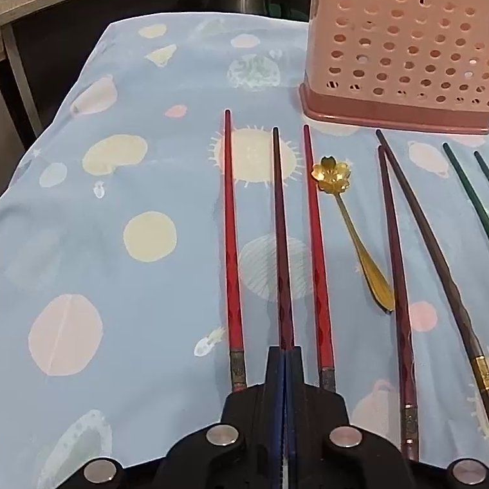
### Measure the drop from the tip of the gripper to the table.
around 0.061 metres

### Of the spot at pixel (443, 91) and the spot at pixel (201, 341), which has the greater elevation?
the spot at pixel (443, 91)

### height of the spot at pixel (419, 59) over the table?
around 0.069 metres

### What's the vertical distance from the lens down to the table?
around 0.187 metres

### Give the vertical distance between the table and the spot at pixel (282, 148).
around 0.000 metres

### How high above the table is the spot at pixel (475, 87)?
around 0.051 metres

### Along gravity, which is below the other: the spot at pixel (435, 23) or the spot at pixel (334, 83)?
the spot at pixel (334, 83)

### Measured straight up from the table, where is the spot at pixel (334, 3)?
around 0.103 metres

